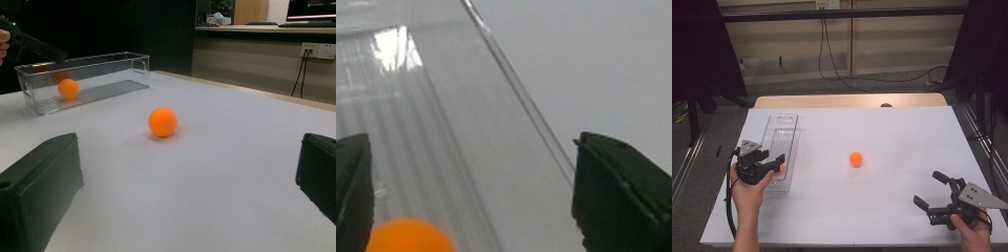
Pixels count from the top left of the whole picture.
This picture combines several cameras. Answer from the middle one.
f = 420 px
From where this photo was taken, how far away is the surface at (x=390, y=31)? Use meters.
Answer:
Approximately 0.272 m.
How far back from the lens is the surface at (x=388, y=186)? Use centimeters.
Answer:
19.7 cm, roughly.
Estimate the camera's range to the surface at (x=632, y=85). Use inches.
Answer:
Its depth is about 11.2 in.
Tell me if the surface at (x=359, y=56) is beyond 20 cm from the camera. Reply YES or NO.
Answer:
YES
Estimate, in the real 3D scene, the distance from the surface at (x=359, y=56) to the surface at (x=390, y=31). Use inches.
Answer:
I get 1.2 in.
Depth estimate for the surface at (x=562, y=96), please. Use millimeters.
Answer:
Around 265 mm.
